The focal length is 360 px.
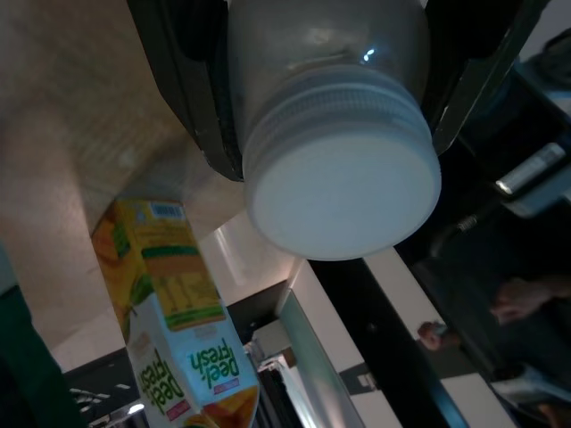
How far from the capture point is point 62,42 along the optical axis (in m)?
0.194

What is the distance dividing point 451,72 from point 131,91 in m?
0.227

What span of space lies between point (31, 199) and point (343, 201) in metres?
0.292

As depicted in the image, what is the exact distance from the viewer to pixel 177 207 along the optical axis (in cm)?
35.8

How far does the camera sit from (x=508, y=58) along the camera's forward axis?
2.42 inches

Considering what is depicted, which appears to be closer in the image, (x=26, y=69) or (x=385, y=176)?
(x=385, y=176)

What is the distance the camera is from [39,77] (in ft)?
0.667

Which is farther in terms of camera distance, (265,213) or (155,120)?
(155,120)

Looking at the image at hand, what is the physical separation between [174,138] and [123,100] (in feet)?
0.187

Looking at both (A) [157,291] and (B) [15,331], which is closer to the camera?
(B) [15,331]

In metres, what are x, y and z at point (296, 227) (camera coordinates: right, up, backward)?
(0.002, -0.002, -0.074)

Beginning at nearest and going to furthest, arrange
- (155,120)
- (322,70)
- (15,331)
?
(322,70) < (15,331) < (155,120)

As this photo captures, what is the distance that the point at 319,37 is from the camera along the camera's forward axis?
6.3cm

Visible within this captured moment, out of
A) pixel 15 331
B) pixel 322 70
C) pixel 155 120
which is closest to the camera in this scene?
pixel 322 70

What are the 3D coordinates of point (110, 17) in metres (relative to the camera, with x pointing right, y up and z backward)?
(-0.097, 0.112, -0.195)

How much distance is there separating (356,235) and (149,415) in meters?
0.291

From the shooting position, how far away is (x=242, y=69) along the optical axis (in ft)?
0.224

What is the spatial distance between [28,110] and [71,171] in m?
0.062

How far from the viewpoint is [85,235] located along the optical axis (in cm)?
34.3

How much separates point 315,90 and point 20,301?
21.6 cm

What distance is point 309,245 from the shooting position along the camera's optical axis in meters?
0.078

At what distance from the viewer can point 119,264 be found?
30.7 cm

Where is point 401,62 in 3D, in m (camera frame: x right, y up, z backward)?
(0.022, 0.030, -0.068)
